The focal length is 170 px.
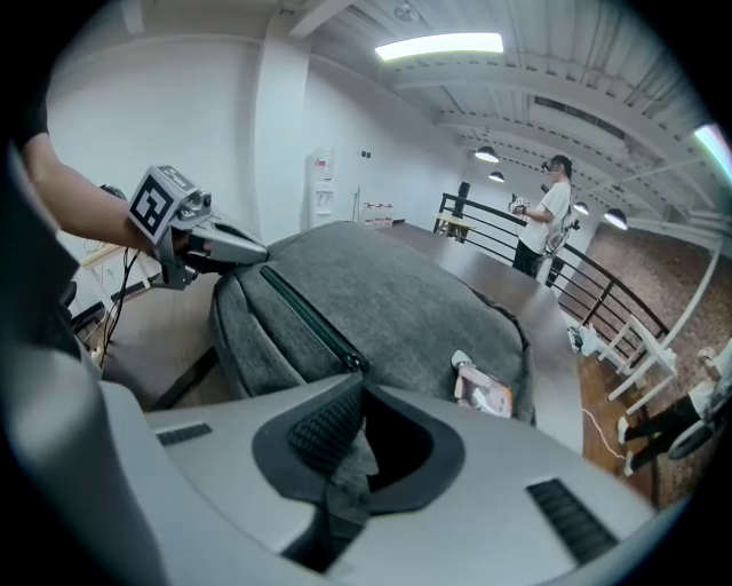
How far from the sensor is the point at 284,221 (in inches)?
82.22

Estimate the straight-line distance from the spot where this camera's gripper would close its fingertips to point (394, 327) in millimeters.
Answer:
53

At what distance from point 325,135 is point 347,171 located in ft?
2.221

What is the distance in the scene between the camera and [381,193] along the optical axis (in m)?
3.237

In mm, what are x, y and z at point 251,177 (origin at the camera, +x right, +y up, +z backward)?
(-1352, 1321, -1569)

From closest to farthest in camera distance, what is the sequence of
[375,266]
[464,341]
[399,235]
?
[464,341], [375,266], [399,235]

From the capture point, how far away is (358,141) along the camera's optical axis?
2.308m

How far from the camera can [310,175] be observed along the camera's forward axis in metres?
2.054

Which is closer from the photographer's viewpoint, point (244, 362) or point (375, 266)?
point (244, 362)

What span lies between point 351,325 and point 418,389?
0.242 ft

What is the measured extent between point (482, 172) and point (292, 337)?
7299mm

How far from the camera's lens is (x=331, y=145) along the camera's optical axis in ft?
6.871

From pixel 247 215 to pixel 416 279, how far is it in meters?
2.497

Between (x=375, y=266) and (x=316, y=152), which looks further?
(x=316, y=152)

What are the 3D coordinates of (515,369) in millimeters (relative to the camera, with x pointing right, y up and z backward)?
(164, -87, -143)

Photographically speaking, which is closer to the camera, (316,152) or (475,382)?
(475,382)

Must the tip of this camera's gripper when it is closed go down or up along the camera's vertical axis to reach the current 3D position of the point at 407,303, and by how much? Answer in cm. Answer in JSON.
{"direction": "up", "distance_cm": 4.0}

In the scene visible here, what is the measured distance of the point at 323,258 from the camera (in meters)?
0.200

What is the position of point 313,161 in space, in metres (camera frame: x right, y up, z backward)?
(-0.702, 1.725, -1.927)

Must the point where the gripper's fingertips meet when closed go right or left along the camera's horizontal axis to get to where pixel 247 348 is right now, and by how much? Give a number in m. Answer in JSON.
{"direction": "left", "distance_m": 0.096}

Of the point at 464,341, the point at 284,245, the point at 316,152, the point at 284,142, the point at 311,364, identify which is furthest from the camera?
the point at 316,152

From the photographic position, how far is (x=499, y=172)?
13.146 ft

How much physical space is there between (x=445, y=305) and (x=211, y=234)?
293 mm

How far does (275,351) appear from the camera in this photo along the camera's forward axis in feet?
0.408

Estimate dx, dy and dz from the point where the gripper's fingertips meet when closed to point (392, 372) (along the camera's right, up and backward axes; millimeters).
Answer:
(27, -9, -15)

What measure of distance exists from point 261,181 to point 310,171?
751 millimetres

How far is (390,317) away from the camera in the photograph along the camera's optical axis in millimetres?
150
